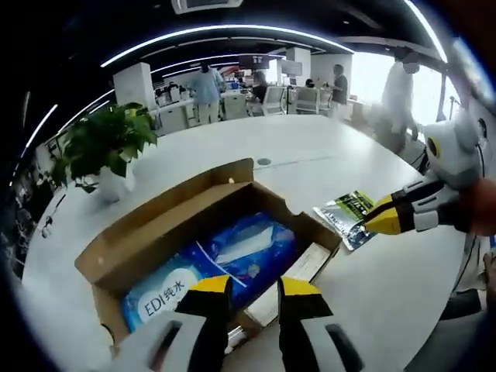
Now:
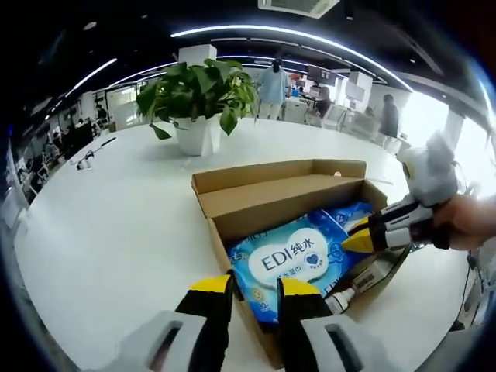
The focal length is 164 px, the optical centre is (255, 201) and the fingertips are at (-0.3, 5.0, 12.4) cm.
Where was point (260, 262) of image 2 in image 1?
[144, 308]
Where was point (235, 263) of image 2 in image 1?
[130, 311]
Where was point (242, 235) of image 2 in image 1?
[131, 284]
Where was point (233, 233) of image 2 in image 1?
[120, 286]
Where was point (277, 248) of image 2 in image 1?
[154, 294]
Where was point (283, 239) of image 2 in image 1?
[159, 284]
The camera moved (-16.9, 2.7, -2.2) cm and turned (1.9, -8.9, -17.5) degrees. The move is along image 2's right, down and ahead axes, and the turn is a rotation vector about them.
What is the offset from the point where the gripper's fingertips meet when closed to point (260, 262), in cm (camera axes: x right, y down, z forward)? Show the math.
In image 1: (144, 308)
Lens distortion: too large to triangulate
Estimated depth ≈ 18.9 cm
Right of the camera ≈ 0.6 cm
Down from the camera ≈ 7.3 cm
From the fingertips = (right, down, depth) − fingertips = (0.6, 7.3, 18.9) − (-0.3, 5.0, 12.4) = (0.9, 2.3, 6.5) cm
Between the fingers? no
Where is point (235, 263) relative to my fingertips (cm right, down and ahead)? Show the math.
In image 1: (130, 311)
Lens distortion: too large to triangulate
Estimated depth ≈ 18.5 cm
Right of the camera ≈ -2.5 cm
Down from the camera ≈ 7.4 cm
From the fingertips = (right, down, depth) − fingertips = (-2.5, 7.4, 18.5) − (-0.3, 5.0, 12.4) = (-2.2, 2.4, 6.1) cm
Between the fingers? no
